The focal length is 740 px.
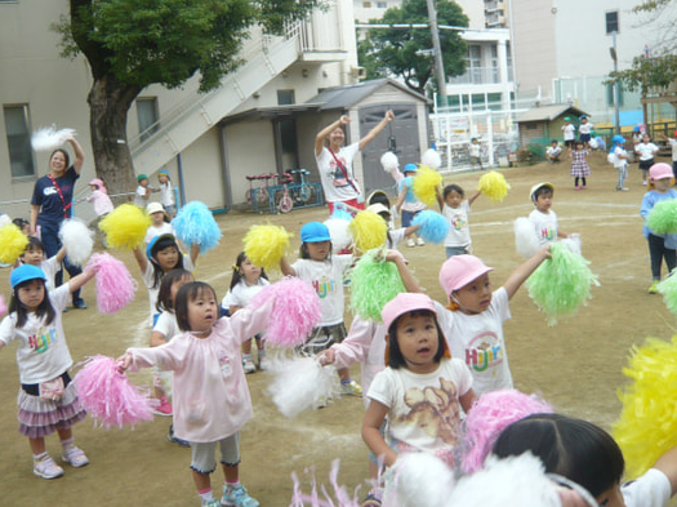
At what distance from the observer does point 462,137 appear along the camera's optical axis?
30496 millimetres

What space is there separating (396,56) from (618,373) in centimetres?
3911

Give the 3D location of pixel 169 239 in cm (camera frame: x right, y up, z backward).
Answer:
(-120, 10, -523)

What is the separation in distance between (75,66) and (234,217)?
5.73 metres

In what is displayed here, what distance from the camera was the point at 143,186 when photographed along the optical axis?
16.5 meters

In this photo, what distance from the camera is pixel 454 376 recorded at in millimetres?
2973

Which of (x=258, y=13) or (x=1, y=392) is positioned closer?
(x=1, y=392)

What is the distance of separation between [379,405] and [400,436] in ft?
0.48

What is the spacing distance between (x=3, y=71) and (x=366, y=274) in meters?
16.7

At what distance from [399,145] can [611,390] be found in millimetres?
18902

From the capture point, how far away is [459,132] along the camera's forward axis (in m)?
30.5

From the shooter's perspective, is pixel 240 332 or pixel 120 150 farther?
pixel 120 150

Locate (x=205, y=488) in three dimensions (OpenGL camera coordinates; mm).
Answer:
(-682, -1202, -3810)

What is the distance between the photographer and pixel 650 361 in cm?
212

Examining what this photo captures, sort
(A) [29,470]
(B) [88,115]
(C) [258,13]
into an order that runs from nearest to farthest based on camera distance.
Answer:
(A) [29,470]
(C) [258,13]
(B) [88,115]

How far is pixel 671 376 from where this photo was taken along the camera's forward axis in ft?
6.64

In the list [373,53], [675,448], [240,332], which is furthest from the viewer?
[373,53]

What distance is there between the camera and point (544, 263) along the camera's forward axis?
381 centimetres

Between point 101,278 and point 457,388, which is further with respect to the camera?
point 101,278

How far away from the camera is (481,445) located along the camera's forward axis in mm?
2089

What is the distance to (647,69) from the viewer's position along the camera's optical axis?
81.5 ft

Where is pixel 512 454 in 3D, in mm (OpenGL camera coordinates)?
(341, -395, -1499)

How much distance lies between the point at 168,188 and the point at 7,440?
13.2 meters
